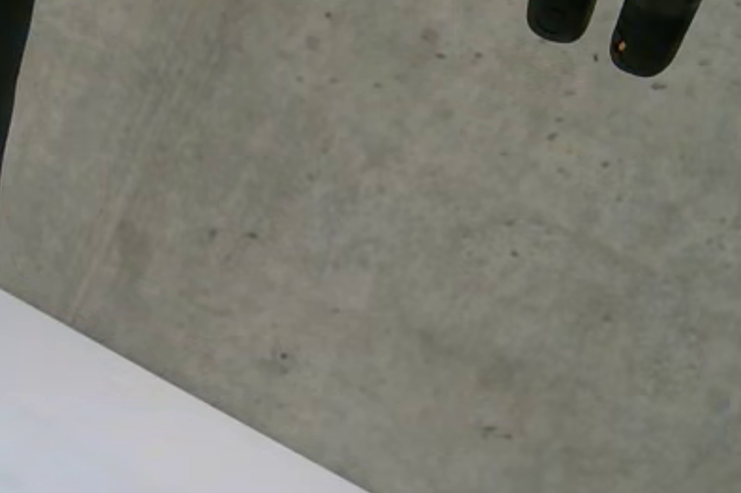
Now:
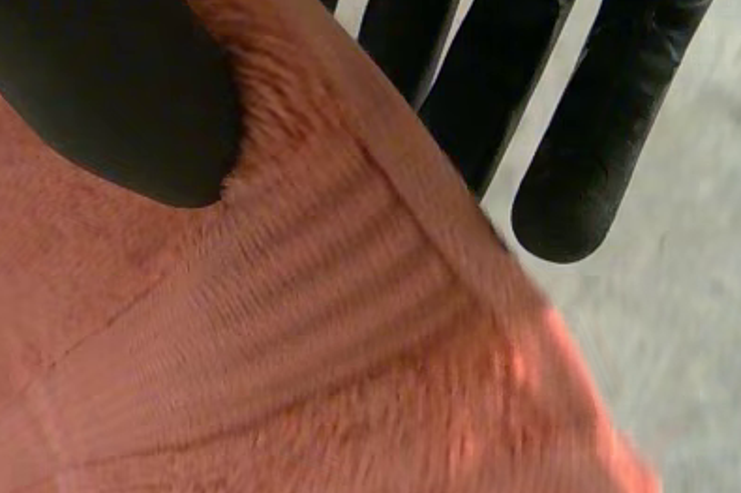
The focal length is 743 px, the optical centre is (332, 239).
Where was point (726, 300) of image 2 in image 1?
[669, 98]
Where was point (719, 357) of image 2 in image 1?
[677, 154]
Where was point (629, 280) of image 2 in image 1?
[574, 108]
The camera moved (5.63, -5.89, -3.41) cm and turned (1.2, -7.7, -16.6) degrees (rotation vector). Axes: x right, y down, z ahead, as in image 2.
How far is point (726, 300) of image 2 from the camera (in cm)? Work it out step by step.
Match in image 1: (669, 98)
Lens distortion: small
Without the rotation = (669, 98) rotated by (-1.2, 7.7, 16.6) degrees = (823, 228)
Shift in x = 823 - 726 = 97 px
Pixels from centre = 823 - 332 = 491 px
Depth = (focal length * move right - pixels from centre * move ahead) / shift = (743 * 5.63 - 491 * (-3.41)) / 97 = (4183.09 - (-1674.31)) / 97 = 5857.4 / 97 = 60.4 cm
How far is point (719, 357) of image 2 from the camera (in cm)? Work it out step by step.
Match in image 1: (677, 154)
Lens distortion: small
Without the rotation = (677, 154) rotated by (-1.2, 7.7, 16.6) degrees = (814, 289)
Shift in x = 814 - 719 = 95 px
Pixels from centre = 814 - 332 = 482 px
Depth = (focal length * move right - pixels from centre * move ahead) / shift = (743 * 5.63 - 482 * (-3.41)) / 95 = (4183.09 - (-1643.62)) / 95 = 5826.71 / 95 = 61.3 cm
